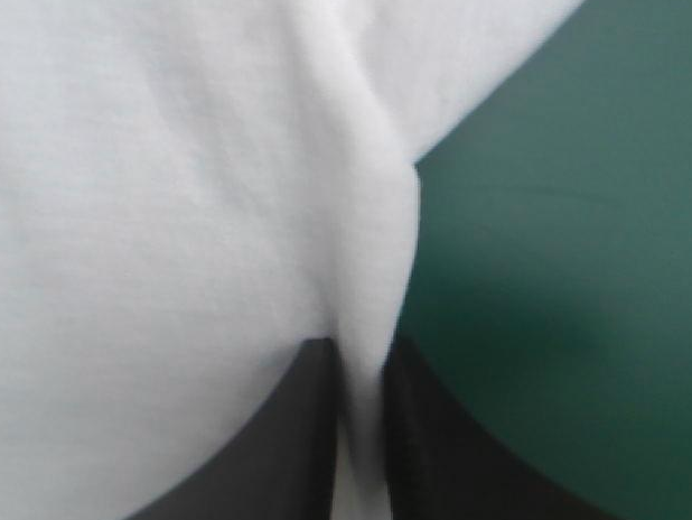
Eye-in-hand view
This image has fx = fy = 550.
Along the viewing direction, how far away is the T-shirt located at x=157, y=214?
Roughly 4.5 inches from the viewpoint.
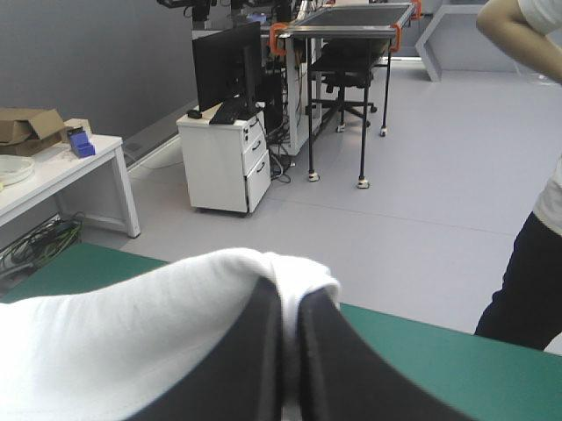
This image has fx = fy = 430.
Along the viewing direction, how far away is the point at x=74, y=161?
Roughly 78.8 inches from the viewpoint.
